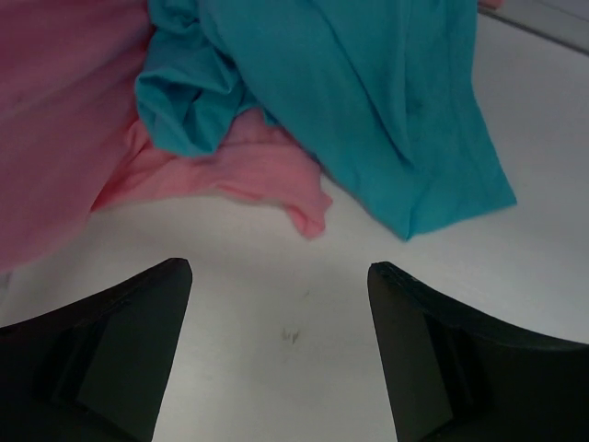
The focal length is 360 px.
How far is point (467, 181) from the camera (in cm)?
27.3
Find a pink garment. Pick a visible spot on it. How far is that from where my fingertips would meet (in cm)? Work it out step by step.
Where the fingertips would meet: at (277, 267), depth ≈ 14.9 cm
Pink garment: at (259, 163), depth ≈ 24.9 cm
Forward = object depth - fingertip depth = 24.9 - 14.9 = 10.0 cm
Right of the fingertips ≈ -1.7 cm
Down from the fingertips ≈ -6.1 cm
Straight-line distance = sqrt(forward^2 + right^2 + down^2) = sqrt(10.0^2 + (-1.7)^2 + (-6.1)^2) = 11.8 cm
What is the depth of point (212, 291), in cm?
28.0
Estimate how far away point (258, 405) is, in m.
0.28
